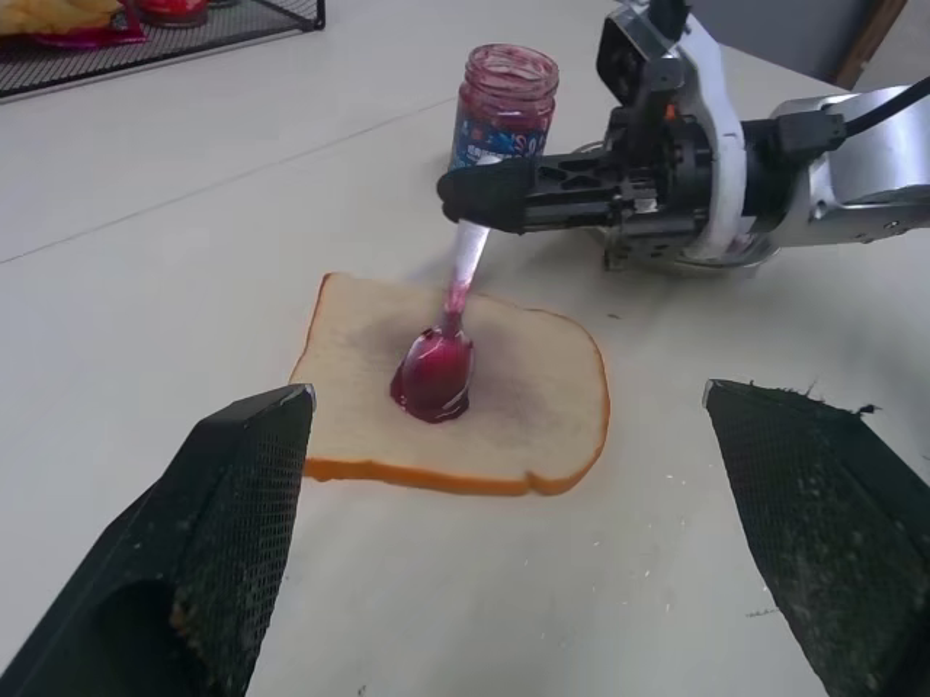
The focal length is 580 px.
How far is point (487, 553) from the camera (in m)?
0.201
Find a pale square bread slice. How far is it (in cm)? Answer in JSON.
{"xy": [531, 434], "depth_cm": 23.1}
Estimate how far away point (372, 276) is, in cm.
29.2
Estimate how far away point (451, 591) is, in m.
0.190
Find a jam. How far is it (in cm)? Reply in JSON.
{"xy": [512, 80], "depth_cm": 30.1}
